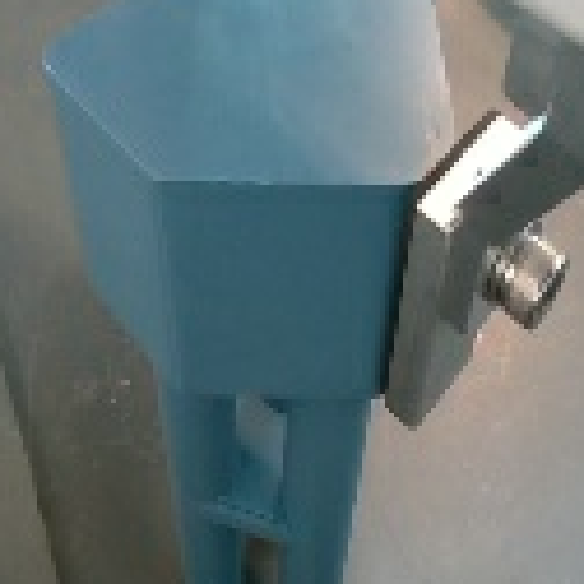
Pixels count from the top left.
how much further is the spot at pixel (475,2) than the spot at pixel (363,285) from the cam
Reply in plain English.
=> Roughly 27.6cm farther from the camera.
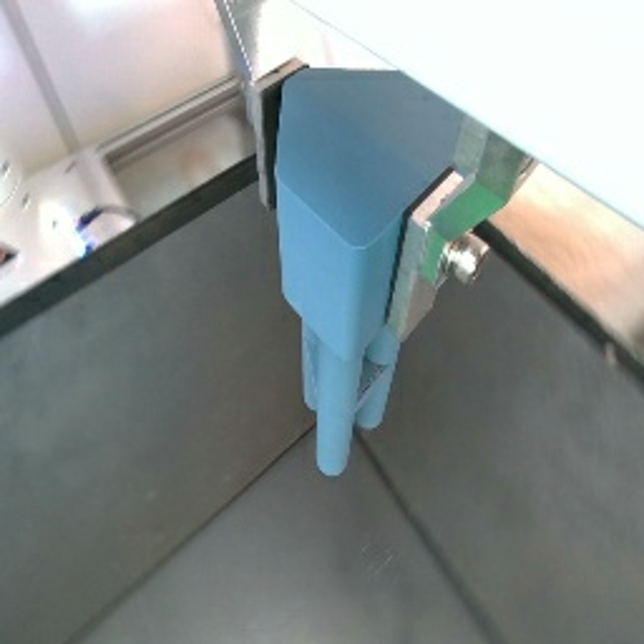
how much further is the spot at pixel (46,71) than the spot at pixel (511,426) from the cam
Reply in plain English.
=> Roughly 35.2cm farther from the camera.
